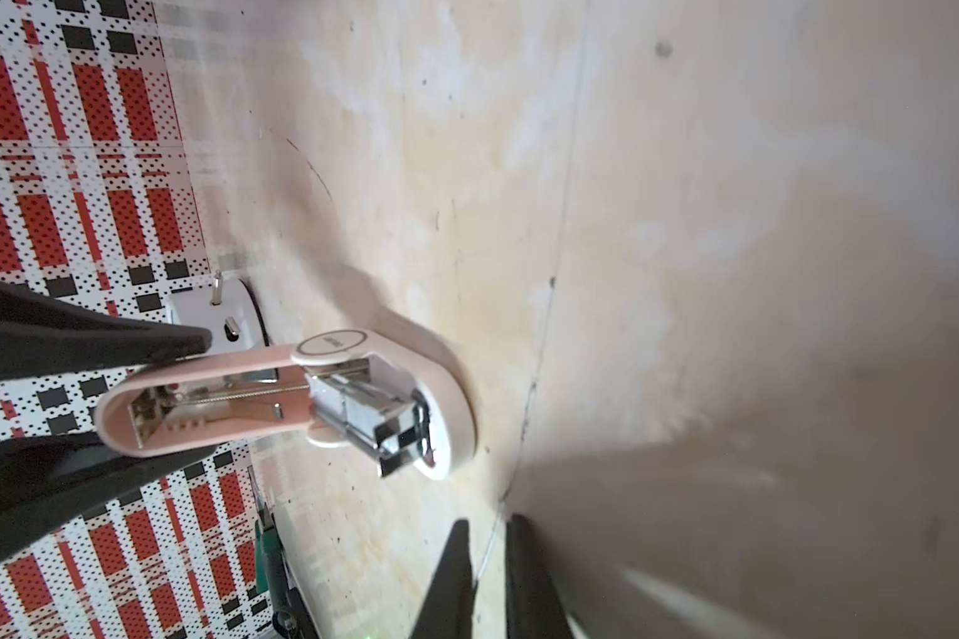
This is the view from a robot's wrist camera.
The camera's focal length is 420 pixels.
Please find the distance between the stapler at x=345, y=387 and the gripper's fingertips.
roughly 0.05 m

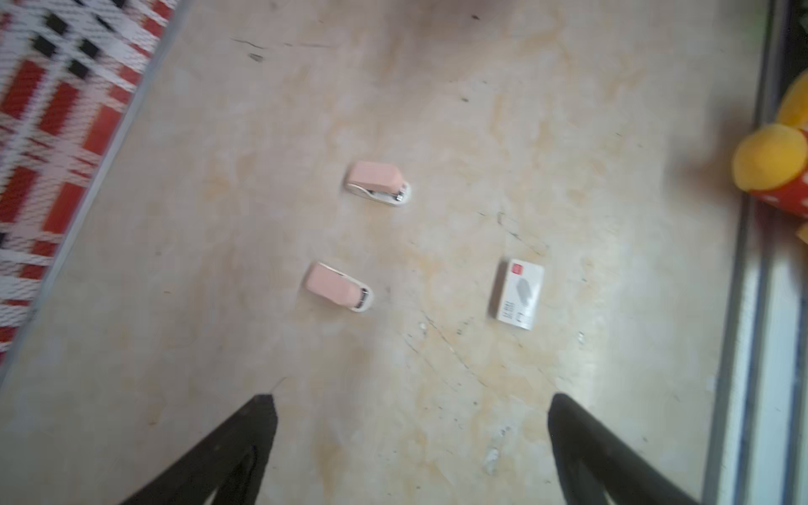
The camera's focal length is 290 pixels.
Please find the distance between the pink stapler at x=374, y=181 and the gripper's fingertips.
roughly 0.23 m

